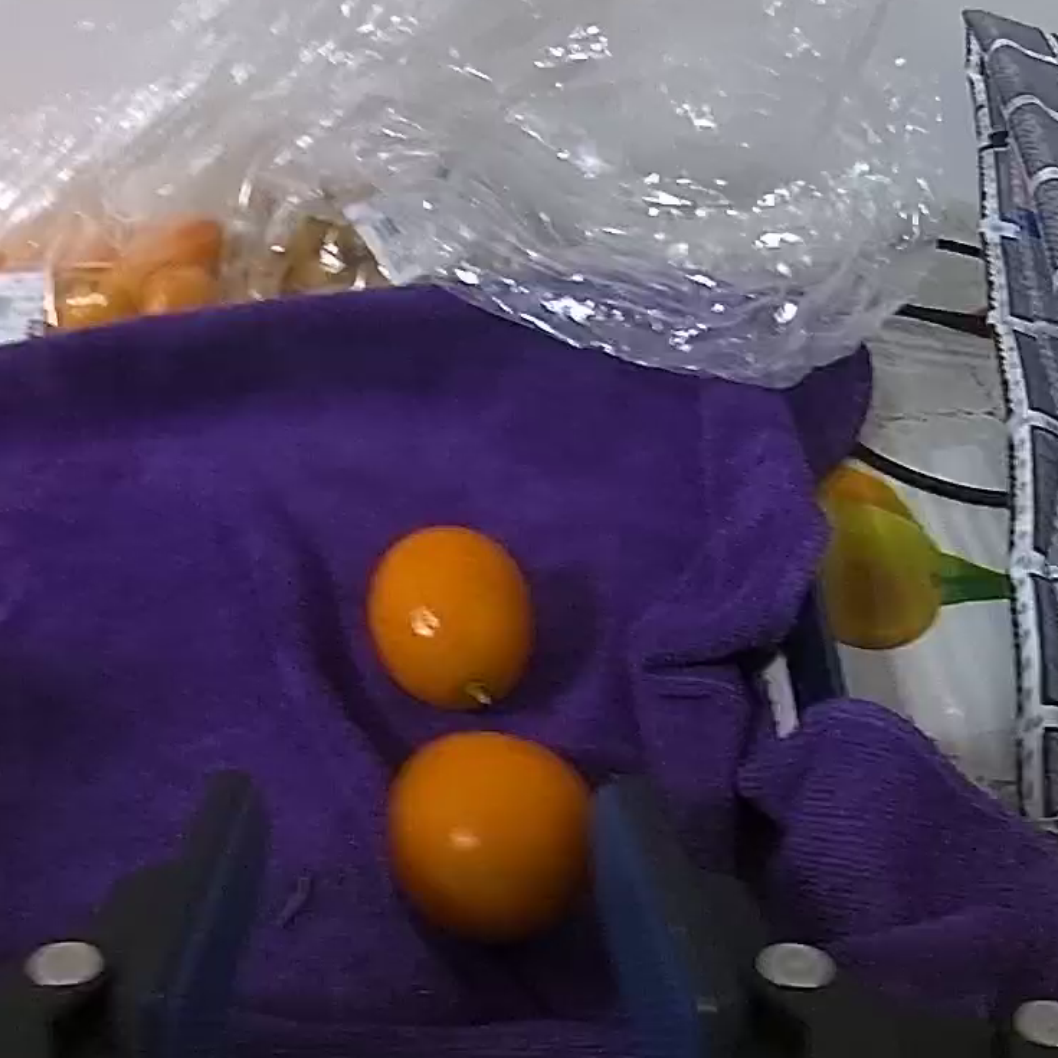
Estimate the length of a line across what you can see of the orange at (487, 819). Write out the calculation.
Real size ≈ 3.2 cm
Edges: (487, 731), (487, 940)
Size in pixels = 940 − 731 = 209 px
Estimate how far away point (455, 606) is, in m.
0.16
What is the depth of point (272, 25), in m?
0.31
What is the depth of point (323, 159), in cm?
29.1
